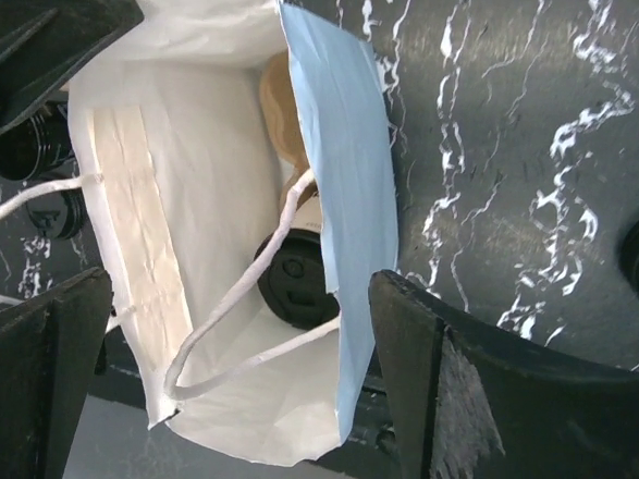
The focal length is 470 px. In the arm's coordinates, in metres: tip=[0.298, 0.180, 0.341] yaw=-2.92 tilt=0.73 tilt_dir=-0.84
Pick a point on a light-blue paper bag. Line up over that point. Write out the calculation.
Light-blue paper bag: at (253, 381)
Going straight down, the gripper lands at: (389, 159)
Gap right in the image ≈ -0.047 m
Gap up in the image ≈ -0.118 m
Image right, in the arm's axes = (cos(yaw), sin(yaw)) = (cos(-2.92), sin(-2.92)) = (-0.976, -0.220)
Image up, in the arm's axes = (-sin(yaw), cos(yaw)) = (0.220, -0.976)
Move = gap right × image right + gap up × image up = -0.047 × (-0.976, -0.220) + (-0.118) × (0.220, -0.976) = (0.020, 0.126) m
New position = tip + move = (0.298, 0.180) + (0.020, 0.126) = (0.318, 0.306) m
Distance to move = √(0.020² + 0.126²) = 0.128 m
Lined up already (within 0.02 m)? 0.128 ≥ 0.02, so no
